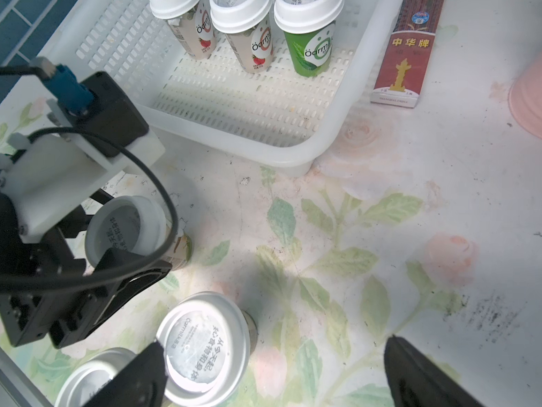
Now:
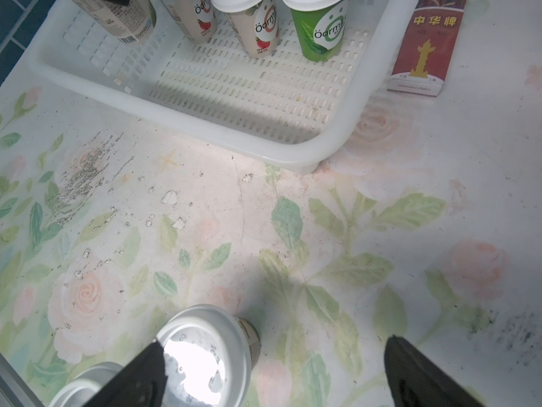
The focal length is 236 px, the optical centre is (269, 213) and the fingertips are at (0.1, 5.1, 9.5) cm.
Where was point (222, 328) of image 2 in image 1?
[224, 310]
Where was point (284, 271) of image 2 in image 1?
[279, 265]
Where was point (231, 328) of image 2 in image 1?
[232, 311]
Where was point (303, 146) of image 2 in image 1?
[294, 149]
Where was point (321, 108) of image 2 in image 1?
[311, 118]
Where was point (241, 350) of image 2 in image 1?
[241, 332]
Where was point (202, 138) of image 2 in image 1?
[203, 143]
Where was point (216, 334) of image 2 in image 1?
[219, 314]
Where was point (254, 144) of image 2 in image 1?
[250, 148]
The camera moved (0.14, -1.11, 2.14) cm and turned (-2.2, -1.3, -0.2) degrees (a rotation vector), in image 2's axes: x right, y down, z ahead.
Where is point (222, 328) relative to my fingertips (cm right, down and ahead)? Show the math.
Match in image 1: (224, 310)
Lens distortion: small
Without the rotation = (224, 310) rotated by (2.2, 1.3, 0.2) degrees = (230, 299)
Disparity in y = 299 - 328 = -29 px
Pixels from centre = 299 - 213 = 86 px
Depth = (focal length × move down - pixels from centre × move ahead) / disparity = (236 × (-1.11) - 86 × 2.14) / (-29) = (-261.96 - 184.04) / (-29) = -446 / (-29) = 15.4 cm
Right of the camera ≈ -3.1 cm
Down from the camera ≈ 7.0 cm
From the fingertips = (right, down, depth) - fingertips = (-3.1, 7.0, 15.4) - (0.1, 5.1, 9.5) = (-3.2, 1.9, 5.9) cm
Between the fingers? no
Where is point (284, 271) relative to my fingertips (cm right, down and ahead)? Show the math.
Match in image 1: (279, 265)
Lens distortion: small
Without the rotation = (279, 265) rotated by (2.2, 1.3, 0.2) degrees = (284, 256)
Disparity in y = 256 - 271 = -15 px
Pixels from centre = 256 - 213 = 43 px
Depth = (focal length × move down - pixels from centre × move ahead) / disparity = (236 × (-1.11) - 43 × 2.14) / (-15) = (-261.96 - 92.02) / (-15) = -353.98 / (-15) = 23.6 cm
Right of the camera ≈ 1.4 cm
Down from the camera ≈ 5.4 cm
From the fingertips = (right, down, depth) - fingertips = (1.4, 5.4, 23.6) - (0.1, 5.1, 9.5) = (1.3, 0.3, 14.1) cm
Between the fingers? no
